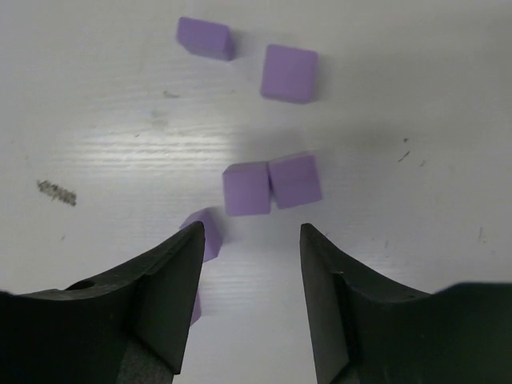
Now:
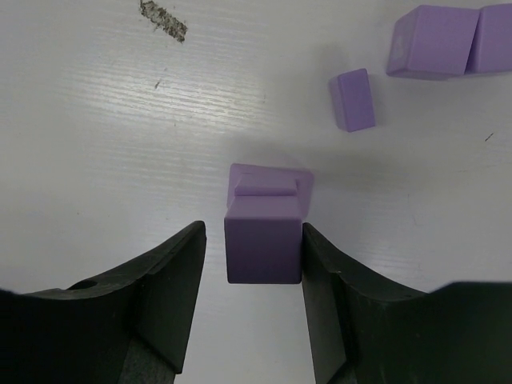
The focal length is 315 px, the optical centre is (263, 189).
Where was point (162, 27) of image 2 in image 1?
[57, 197]
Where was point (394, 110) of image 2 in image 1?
[245, 229]
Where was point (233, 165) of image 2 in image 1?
hidden
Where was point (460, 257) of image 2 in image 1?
hidden
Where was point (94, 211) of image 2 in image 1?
hidden
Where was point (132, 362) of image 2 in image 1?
on the gripper
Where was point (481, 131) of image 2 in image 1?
hidden
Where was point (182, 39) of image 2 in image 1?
[74, 203]
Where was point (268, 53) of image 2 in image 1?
[139, 204]
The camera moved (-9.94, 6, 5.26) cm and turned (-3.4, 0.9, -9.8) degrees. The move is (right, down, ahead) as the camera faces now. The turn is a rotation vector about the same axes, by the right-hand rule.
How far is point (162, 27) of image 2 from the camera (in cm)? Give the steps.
Match in image 1: (57, 197)
Lens distortion: small
Without the rotation = (57, 197) rotated by (3.4, -0.9, 9.8) degrees = (52, 142)
Shift in y = 142 - 27 = 115 px
Pixels from centre = 142 - 189 = -47 px
Depth = (focal length * move down - pixels from centre * move ahead) / shift = (315 * 6 - (-47) * 5.26) / 115 = (1890 - (-247.22)) / 115 = 2137.22 / 115 = 18.6 cm
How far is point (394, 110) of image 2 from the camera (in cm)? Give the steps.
Match in image 1: (245, 229)
Lens distortion: small
Without the rotation = (245, 229) rotated by (3.4, -0.9, 9.8) degrees = (235, 206)
Shift in x = 235 - 394 = -159 px
Pixels from centre = 235 - 263 = -28 px
Depth = (focal length * move right - pixels from centre * move ahead) / shift = (315 * (-9.94) - (-28) * 5.26) / (-159) = (-3131.1 - (-147.28)) / (-159) = -2983.82 / (-159) = 18.8 cm
